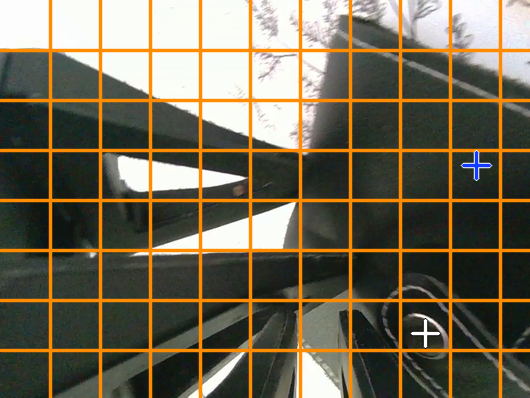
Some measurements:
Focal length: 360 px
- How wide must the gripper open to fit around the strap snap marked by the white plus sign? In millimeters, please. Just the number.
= 11
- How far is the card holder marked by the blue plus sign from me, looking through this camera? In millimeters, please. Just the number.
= 63
